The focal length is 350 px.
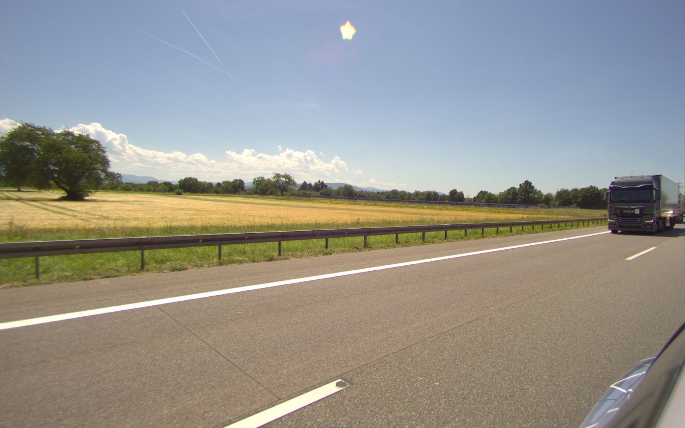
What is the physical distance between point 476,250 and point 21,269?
13587 millimetres

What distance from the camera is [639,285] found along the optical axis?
6953mm

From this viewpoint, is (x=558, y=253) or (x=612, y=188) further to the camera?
(x=612, y=188)

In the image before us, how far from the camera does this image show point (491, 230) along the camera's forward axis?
22137mm

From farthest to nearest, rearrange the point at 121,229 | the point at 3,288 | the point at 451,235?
the point at 451,235 > the point at 121,229 > the point at 3,288

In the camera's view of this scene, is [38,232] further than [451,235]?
No

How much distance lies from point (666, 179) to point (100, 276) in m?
32.4

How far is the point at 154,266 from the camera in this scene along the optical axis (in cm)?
941

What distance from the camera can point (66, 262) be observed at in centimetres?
931

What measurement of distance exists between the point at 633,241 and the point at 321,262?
52.4 ft

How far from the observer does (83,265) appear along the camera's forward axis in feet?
27.7

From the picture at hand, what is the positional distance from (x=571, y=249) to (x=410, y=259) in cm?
731

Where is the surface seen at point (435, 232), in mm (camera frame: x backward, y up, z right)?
(-20437, -1219, 5632)

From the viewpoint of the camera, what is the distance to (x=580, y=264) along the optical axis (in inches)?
376

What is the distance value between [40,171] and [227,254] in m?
64.2

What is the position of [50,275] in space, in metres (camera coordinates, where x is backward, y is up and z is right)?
(-7.70, -1.38, -6.24)

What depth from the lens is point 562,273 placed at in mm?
8124

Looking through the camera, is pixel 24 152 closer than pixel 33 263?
No

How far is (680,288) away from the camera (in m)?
6.72

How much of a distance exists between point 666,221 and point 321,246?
25804mm

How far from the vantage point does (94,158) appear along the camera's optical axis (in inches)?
2565

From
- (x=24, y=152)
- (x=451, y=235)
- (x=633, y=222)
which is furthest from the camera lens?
(x=24, y=152)

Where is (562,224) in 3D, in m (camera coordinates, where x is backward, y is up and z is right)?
(-30.07, -1.18, 19.08)
